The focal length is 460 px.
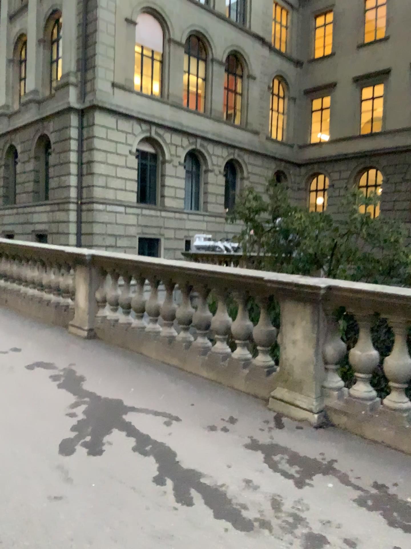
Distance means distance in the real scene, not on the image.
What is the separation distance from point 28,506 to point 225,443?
49.4 inches

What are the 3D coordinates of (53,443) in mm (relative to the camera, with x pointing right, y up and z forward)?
(-970, -1124, 2926)

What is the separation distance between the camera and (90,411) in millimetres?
3438

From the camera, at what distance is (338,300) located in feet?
10.8

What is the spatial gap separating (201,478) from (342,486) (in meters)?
0.80

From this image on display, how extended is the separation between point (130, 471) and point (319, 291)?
1.76 m

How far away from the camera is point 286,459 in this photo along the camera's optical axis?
9.33 feet

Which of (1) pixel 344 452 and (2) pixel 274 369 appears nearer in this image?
(1) pixel 344 452

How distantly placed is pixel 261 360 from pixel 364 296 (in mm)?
1191

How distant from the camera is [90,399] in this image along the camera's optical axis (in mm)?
3680

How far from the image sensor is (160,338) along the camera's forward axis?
4828 millimetres

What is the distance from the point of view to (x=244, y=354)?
4078 mm

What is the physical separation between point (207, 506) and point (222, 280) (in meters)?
2.15

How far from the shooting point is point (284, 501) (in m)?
2.42

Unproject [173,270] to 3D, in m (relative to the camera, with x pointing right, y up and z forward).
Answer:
(-0.32, -0.02, 4.63)

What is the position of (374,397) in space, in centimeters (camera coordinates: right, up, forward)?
(121, -91, 324)

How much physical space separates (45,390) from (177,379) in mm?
1165

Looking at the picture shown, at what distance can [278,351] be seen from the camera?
3.86 m

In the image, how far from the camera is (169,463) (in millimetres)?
2758
